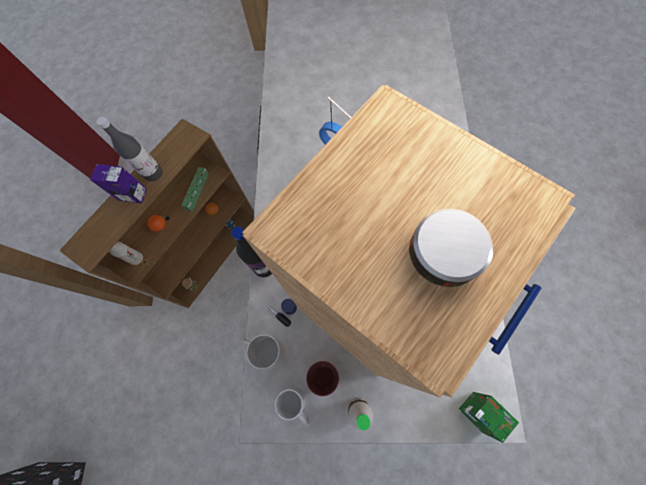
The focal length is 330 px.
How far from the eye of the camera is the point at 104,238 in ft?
4.047

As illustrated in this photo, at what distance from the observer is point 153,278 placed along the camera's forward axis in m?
1.749

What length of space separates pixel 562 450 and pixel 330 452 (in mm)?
1148

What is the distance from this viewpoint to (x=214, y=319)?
1941mm

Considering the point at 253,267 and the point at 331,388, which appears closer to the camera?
the point at 331,388

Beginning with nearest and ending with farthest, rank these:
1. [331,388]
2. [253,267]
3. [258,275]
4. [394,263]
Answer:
[394,263], [331,388], [253,267], [258,275]

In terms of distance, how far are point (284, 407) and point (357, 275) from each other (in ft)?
2.347

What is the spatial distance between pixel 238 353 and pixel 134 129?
5.871 feet

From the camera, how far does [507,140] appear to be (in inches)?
88.63

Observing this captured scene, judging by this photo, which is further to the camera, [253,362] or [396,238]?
[253,362]

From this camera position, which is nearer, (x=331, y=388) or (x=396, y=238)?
(x=396, y=238)

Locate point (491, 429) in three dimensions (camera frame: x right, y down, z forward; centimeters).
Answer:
(40.5, 44.9, 79.5)

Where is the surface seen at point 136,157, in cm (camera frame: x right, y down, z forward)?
(-64.9, -29.5, 117.1)

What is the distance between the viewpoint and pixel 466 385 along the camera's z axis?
3.093 ft

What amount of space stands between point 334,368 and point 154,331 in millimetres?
1460

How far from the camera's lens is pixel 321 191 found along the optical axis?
1.413ft

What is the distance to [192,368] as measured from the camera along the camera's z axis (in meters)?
1.855

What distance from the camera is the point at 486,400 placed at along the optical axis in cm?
82.1

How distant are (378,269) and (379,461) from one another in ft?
5.473

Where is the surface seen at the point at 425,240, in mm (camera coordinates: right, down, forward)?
(112, -2, 365)

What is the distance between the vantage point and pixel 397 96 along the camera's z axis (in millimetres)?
476

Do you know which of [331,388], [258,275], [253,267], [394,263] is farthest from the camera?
[258,275]

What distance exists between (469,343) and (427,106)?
113.5cm
